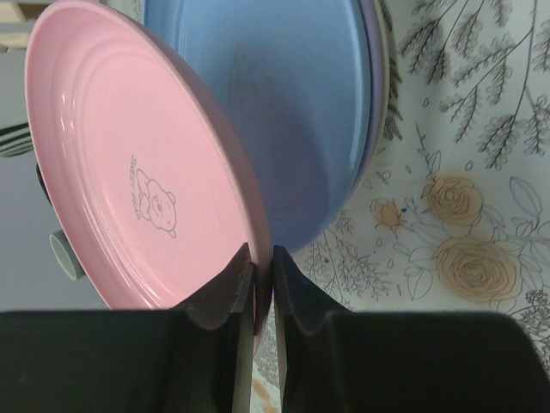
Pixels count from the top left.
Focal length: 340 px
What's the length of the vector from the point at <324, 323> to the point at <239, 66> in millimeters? 200
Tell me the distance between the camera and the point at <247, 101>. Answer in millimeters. 213
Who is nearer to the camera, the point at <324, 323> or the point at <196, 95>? point at <324, 323>
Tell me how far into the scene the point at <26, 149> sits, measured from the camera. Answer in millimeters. 379
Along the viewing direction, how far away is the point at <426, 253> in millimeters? 196
